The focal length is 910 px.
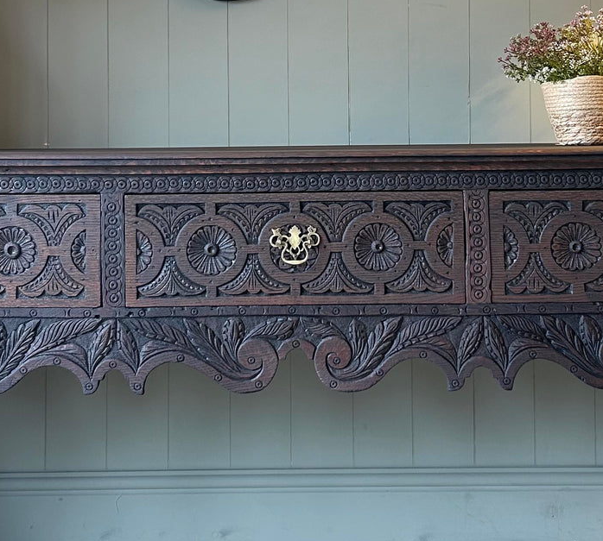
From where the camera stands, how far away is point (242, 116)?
2.13 m

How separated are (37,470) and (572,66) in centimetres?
150

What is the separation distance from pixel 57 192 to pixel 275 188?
40 cm

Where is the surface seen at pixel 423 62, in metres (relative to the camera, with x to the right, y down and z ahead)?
(0.29, -0.49, 2.13)

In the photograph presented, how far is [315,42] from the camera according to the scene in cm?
213

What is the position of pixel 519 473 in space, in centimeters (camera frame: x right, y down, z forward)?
(51, 47, 219)

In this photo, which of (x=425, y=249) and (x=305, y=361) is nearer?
(x=425, y=249)

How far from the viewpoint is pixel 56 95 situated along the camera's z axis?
213 cm

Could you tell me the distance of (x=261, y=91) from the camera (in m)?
2.13

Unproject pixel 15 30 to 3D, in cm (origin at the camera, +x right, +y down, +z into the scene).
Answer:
(-68, -57, 211)

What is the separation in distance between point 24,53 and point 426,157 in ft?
3.43

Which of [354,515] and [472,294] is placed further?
[354,515]

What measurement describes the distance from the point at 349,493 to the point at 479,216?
0.83m

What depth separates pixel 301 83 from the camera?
2132 mm

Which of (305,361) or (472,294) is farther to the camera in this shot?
(305,361)

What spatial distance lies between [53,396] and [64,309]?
0.56m

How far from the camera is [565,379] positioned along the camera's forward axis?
2.19 m

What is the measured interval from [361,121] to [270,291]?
0.64 metres

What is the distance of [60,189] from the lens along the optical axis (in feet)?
5.45

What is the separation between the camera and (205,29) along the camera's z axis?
6.95ft

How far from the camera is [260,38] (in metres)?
2.12
